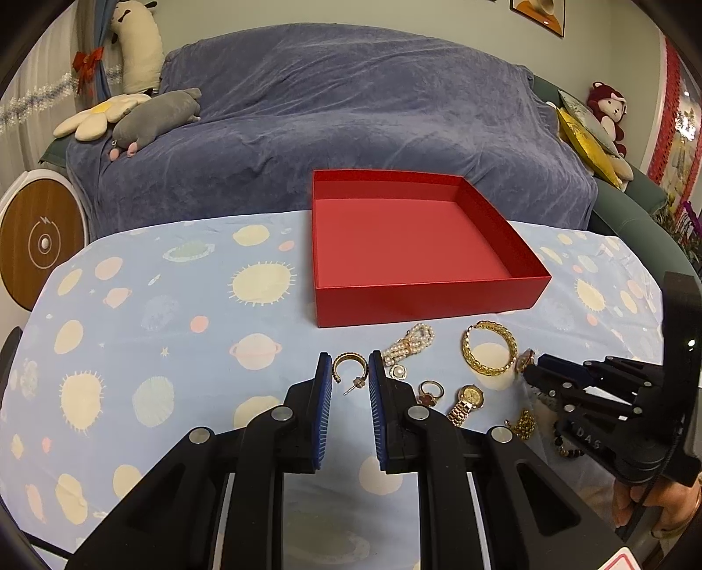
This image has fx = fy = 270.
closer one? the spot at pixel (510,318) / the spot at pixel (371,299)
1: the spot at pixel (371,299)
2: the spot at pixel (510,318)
1: the spot at pixel (371,299)
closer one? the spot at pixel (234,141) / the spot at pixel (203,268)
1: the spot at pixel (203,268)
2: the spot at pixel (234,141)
1: the spot at pixel (203,268)
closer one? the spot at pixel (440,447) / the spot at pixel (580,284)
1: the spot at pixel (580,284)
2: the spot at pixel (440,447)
2: the spot at pixel (440,447)
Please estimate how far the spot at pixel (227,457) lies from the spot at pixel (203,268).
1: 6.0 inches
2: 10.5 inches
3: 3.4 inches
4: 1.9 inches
2: 10.5 inches
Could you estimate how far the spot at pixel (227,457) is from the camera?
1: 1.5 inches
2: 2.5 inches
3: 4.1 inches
2: 2.5 inches
